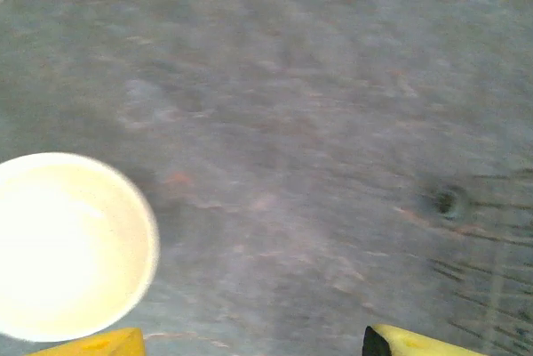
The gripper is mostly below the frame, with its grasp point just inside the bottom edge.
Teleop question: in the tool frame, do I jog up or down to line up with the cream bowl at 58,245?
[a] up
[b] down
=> b
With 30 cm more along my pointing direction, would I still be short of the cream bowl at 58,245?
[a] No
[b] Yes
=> a
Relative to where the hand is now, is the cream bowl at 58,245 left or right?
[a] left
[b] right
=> a
